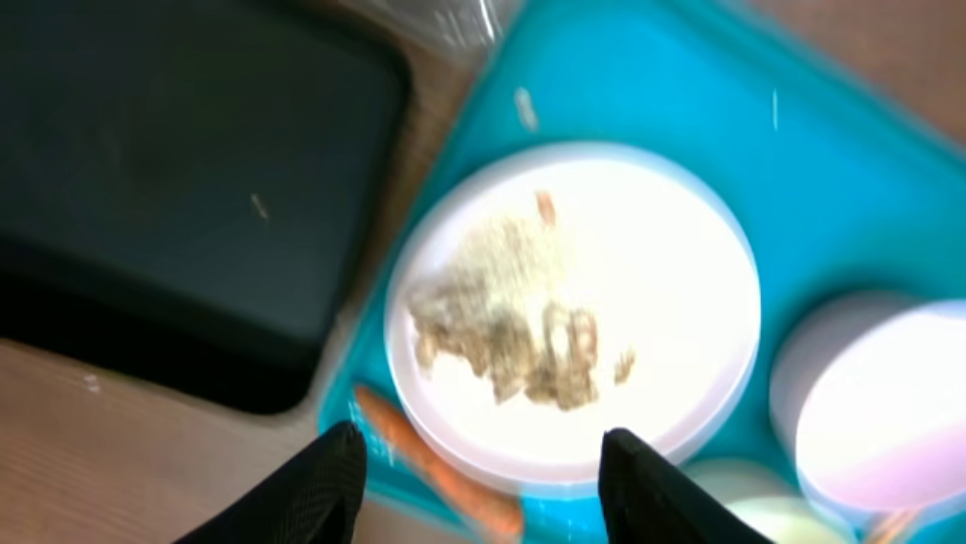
lens-to-teal tray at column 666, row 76 distance: 22.4 centimetres
the teal tray lateral position vs fingertips: 8.4 centimetres to the right
forward TCP travel left to the white bowl at column 521, row 445: 14.2 centimetres
lateral gap from the fingertips to the white bowl at column 521, row 445: 2.2 centimetres to the right
gripper-frame up/down to the teal tray: 5.5 centimetres up
